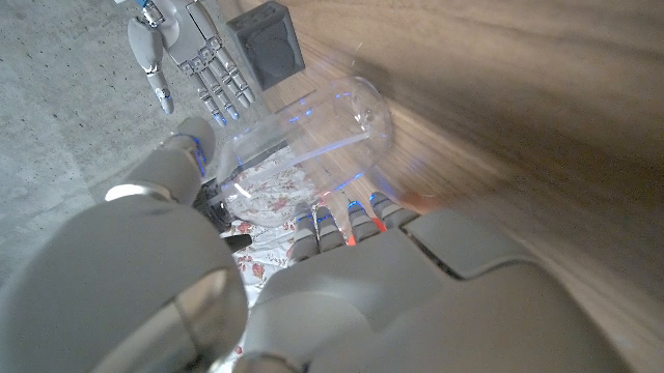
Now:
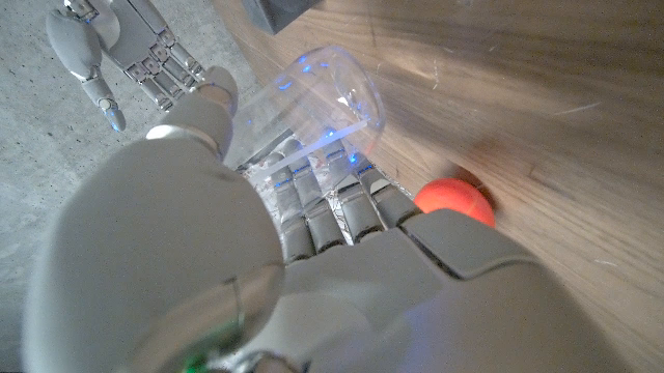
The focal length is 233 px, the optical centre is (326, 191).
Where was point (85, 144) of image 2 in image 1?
[87, 129]
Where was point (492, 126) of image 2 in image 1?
[398, 191]
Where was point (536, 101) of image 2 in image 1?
[412, 184]
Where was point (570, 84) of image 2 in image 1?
[422, 181]
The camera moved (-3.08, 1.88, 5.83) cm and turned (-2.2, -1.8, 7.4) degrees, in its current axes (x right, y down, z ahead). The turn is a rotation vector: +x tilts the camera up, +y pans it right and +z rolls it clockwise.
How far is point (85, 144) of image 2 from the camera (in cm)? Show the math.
In image 1: (87, 129)
Lens distortion: small
Corrected for the turn = (87, 129) rotated by (2.2, 1.8, -7.4) degrees = (93, 152)
Parallax in x = 93 - 85 = 8 px, too small to triangulate
Depth by eye ≈ 72.5 cm
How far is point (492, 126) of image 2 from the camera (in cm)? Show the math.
In image 1: (398, 191)
Lens distortion: small
Corrected for the turn = (398, 191) rotated by (2.2, 1.8, -7.4) degrees = (405, 172)
Parallax in x = 405 - 492 = -87 px
Pixels from centre = 405 - 326 = 79 px
Depth = (focal length * move right - pixels from centre * move ahead) / parallax = (233 * (-3.08) - 79 * 5.83) / (-87) = (-717.64 - 460.57) / (-87) = -1178.21 / (-87) = 13.5 cm
